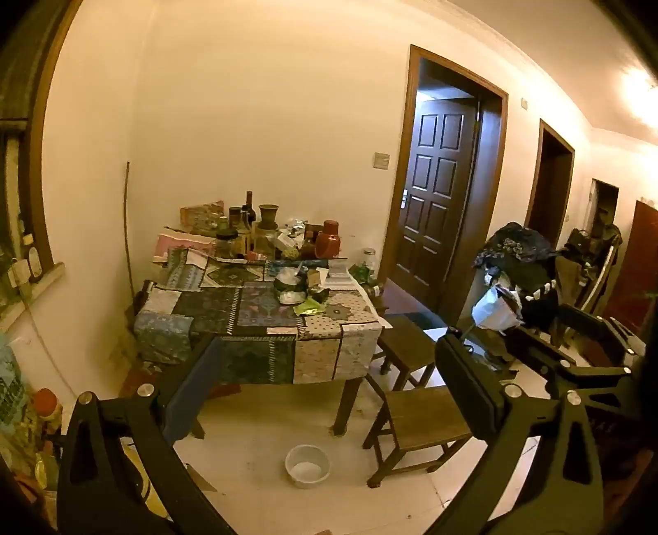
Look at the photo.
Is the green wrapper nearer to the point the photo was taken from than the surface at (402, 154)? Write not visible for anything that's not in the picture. Yes
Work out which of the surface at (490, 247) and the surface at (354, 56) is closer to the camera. surface at (354, 56)
